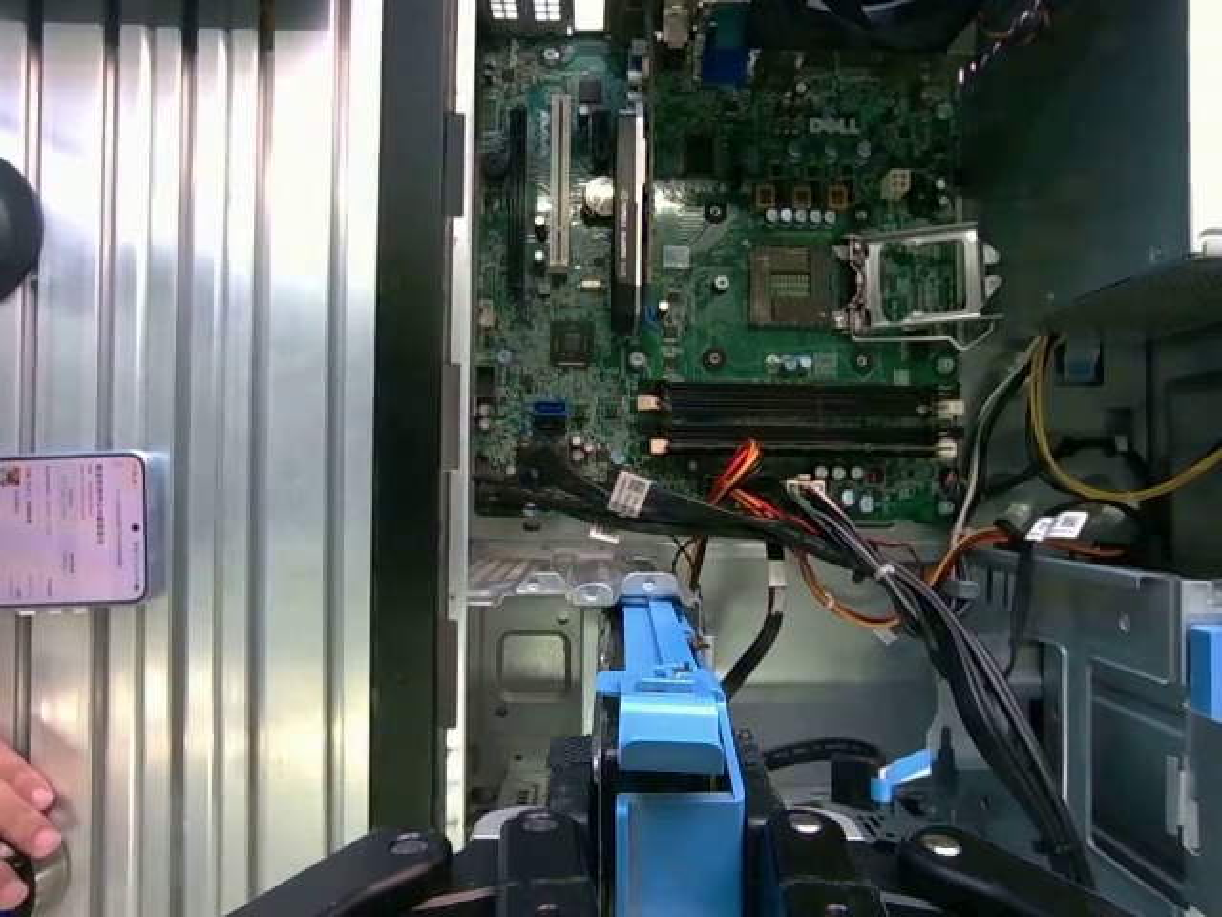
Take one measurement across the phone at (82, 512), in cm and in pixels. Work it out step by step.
Actual span ≈ 7.6 cm
Opposite edges: (82, 453), (82, 606)
Apparent span = 606 − 453 = 153 px
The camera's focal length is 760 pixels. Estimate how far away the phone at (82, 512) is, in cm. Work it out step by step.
Distance = focal length × actual span / apparent span = 760 × 7.6 / 153 = 37.8 cm
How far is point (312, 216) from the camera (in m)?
0.391
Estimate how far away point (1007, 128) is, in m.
0.354
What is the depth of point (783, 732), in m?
0.395
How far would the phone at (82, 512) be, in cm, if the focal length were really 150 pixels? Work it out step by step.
Distance = focal length × actual span / apparent span = 150 × 7.6 / 153 = 7.5 cm
